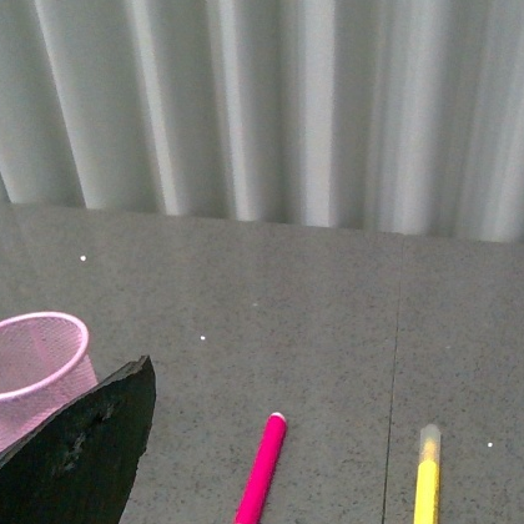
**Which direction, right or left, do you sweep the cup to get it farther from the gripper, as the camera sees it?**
left

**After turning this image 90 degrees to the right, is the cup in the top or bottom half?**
top

